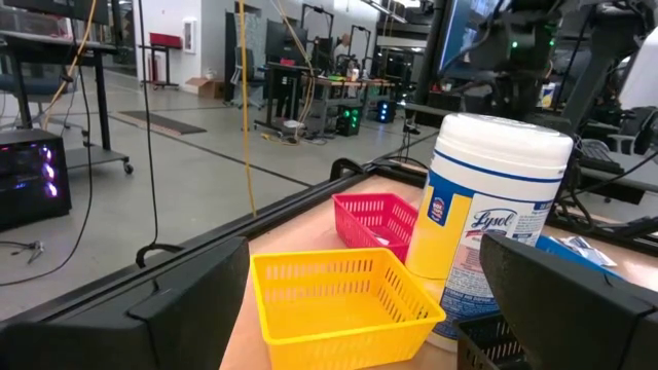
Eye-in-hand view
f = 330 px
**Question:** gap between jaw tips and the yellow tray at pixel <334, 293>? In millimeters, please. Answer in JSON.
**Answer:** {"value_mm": 258}

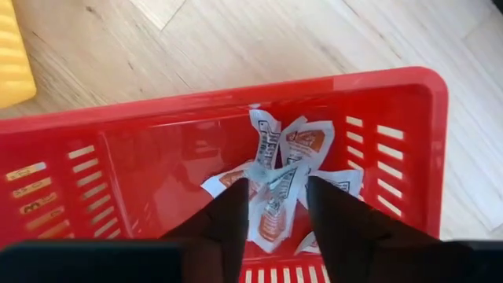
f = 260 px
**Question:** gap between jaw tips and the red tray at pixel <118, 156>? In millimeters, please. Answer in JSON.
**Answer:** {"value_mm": 88}

